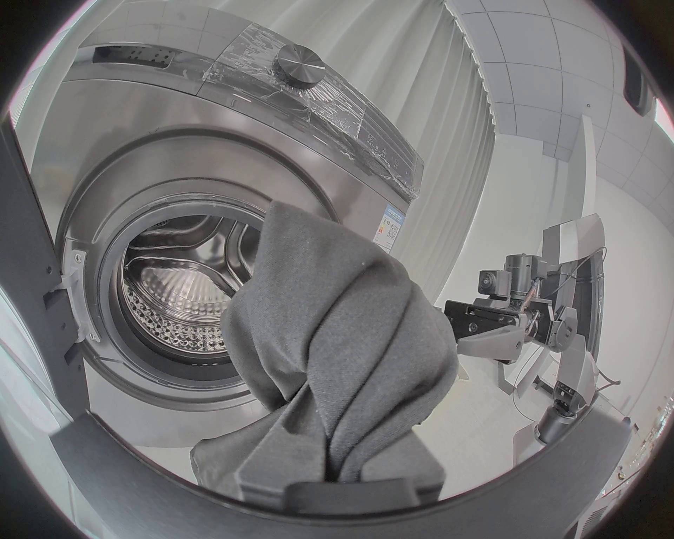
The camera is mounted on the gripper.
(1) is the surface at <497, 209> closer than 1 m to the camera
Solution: nope
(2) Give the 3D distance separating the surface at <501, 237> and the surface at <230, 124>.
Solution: approximately 2.72 m
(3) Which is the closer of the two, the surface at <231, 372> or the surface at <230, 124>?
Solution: the surface at <230, 124>
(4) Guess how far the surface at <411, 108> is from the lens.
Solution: approximately 0.71 m
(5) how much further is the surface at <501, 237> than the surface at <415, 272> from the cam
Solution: approximately 0.26 m
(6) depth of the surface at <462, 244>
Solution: approximately 2.07 m
